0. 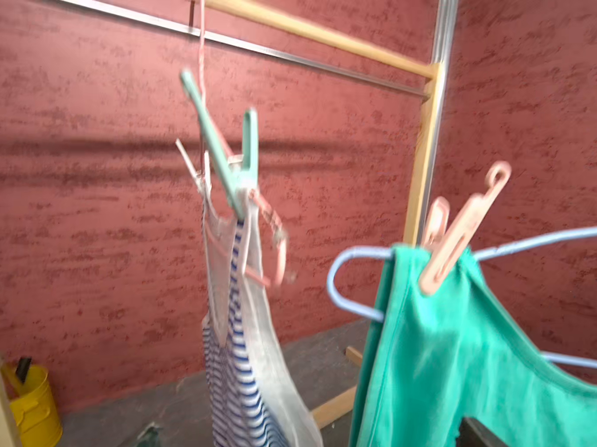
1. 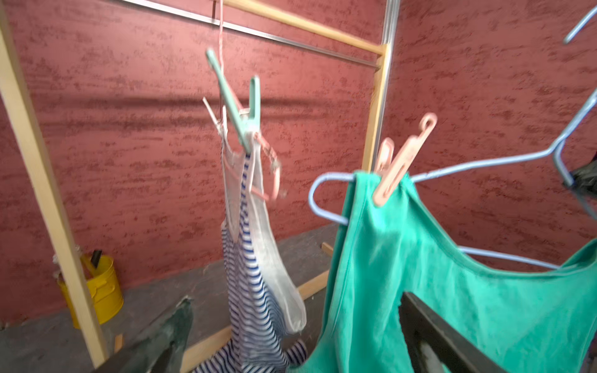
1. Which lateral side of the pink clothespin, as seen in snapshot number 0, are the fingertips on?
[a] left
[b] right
[a]
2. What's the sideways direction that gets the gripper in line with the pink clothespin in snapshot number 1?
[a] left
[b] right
[b]
